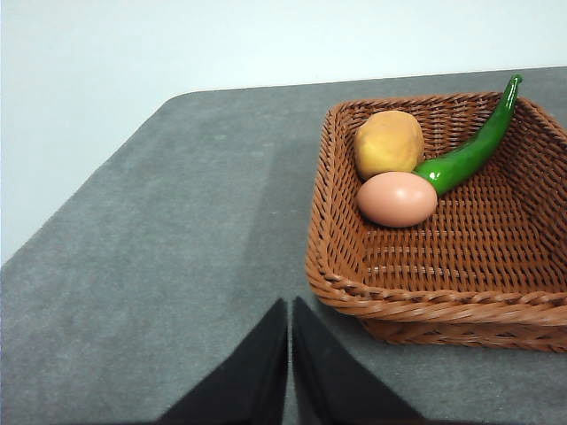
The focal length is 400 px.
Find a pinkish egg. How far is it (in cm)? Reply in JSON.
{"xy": [398, 199], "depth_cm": 29.7}
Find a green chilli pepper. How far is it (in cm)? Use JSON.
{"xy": [469, 150], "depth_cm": 35.3}
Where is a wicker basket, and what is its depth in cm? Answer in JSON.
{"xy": [337, 257], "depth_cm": 24.8}
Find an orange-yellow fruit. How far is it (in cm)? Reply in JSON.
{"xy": [389, 144], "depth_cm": 33.8}
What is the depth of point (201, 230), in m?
0.363
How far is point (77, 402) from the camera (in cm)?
23.1
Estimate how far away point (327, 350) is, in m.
0.089
